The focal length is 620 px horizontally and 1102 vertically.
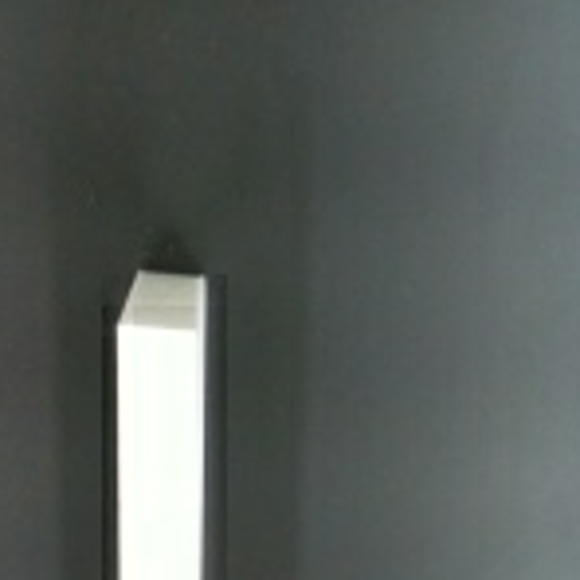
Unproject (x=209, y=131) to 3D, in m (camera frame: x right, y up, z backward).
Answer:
(-0.024, 0.027, -0.186)

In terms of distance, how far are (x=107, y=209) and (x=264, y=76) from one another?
52 millimetres

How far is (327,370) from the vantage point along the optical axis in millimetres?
199

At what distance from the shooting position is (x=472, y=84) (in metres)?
0.188

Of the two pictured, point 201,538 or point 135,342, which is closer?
point 135,342

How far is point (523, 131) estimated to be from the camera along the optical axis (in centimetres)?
19.1

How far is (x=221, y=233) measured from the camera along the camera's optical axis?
19.1 cm

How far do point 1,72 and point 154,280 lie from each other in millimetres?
54

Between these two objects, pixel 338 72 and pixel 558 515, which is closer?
pixel 338 72

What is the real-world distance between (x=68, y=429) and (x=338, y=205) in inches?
3.73

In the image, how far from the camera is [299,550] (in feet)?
0.685

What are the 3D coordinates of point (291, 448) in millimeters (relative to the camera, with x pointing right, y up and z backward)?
(1, -30, -203)

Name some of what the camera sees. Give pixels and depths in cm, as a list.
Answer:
- long narrow white plastic bar (166, 527): 17.1 cm

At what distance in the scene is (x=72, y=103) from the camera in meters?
0.183

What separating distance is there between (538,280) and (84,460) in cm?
15.0

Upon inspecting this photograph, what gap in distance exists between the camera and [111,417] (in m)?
0.198

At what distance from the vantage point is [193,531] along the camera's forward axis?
17.2 centimetres

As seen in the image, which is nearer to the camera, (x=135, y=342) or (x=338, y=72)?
(x=135, y=342)
